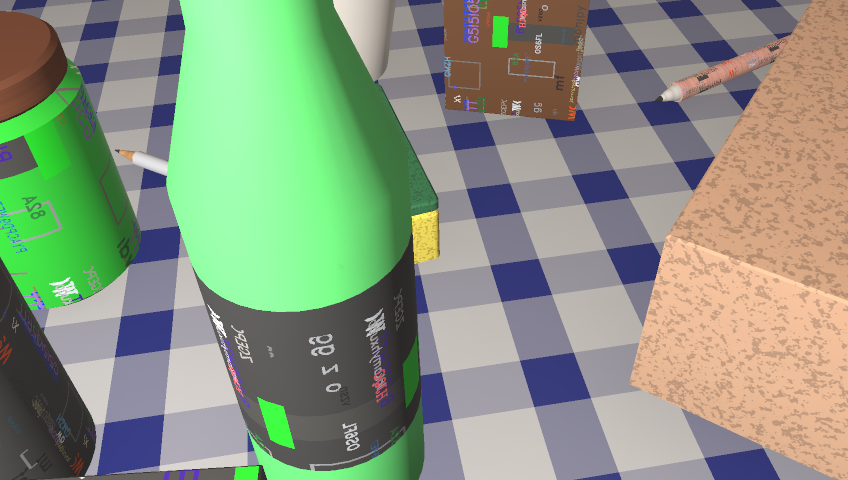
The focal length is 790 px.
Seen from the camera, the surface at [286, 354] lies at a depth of 20.3 centimeters.
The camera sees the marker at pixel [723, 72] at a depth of 45.2 centimeters.
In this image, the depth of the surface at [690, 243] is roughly 25.2 centimeters.
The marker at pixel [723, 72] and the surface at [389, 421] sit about 31.8 centimeters from each other.
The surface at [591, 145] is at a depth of 42.3 centimeters.
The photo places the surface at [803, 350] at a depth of 25.2 centimeters.
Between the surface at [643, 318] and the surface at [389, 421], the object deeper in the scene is the surface at [643, 318].
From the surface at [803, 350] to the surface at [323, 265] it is 16.3 centimeters.
